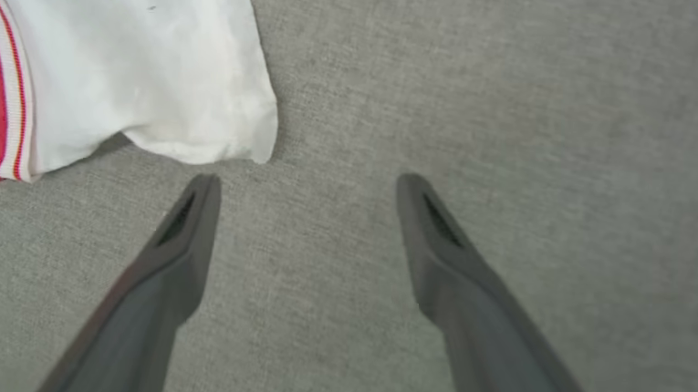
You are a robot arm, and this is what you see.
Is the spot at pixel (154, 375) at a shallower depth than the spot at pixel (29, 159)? Yes
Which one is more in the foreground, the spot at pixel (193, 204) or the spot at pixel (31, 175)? The spot at pixel (193, 204)
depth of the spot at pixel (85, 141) 14.8 cm
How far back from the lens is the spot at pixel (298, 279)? 16.4 cm
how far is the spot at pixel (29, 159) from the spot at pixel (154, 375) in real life 13.6 cm
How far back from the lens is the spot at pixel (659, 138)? 15.1 cm
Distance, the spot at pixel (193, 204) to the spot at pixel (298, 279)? 7.8 cm
